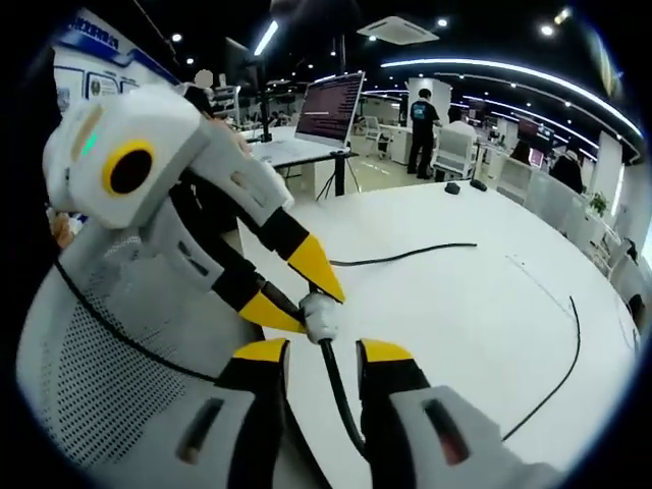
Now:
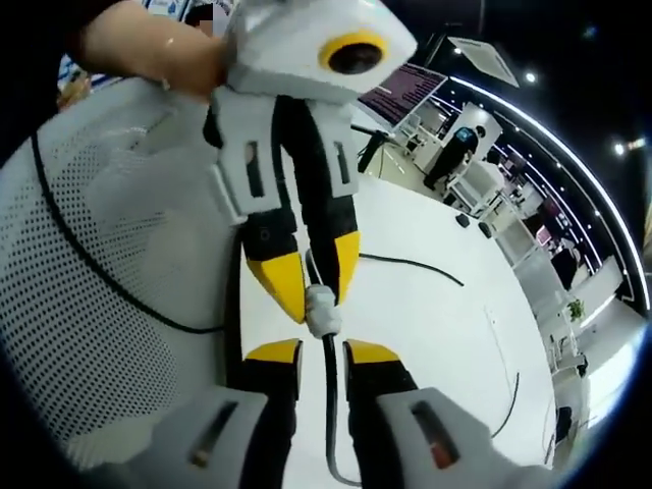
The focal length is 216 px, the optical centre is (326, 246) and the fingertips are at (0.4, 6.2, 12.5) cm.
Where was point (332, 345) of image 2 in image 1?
[331, 351]
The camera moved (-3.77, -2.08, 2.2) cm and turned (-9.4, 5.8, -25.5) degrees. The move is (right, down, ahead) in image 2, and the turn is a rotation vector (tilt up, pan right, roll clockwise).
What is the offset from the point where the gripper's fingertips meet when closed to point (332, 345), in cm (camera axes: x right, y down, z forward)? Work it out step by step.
In image 1: (331, 351)
Lens distortion: small
Without the rotation = (331, 351) rotated by (9.4, -5.8, 25.5) degrees = (274, 300)
Shift in x = 274 - 332 = -58 px
Pixels from centre = 274 - 326 = -52 px
Depth = (focal length × move right - pixels from centre × move ahead) / shift = (216 × (-3.77) - (-52) × 2.2) / (-58) = (-814.32 - (-114.4)) / (-58) = -699.92 / (-58) = 12.1 cm
Right of the camera ≈ 0.4 cm
Down from the camera ≈ 6.0 cm
Offset = (right, down, depth) - fingertips = (0.4, 6.0, 12.1) - (0.4, 6.2, 12.5) = (0.0, -0.2, -0.4) cm
Between the fingers? yes
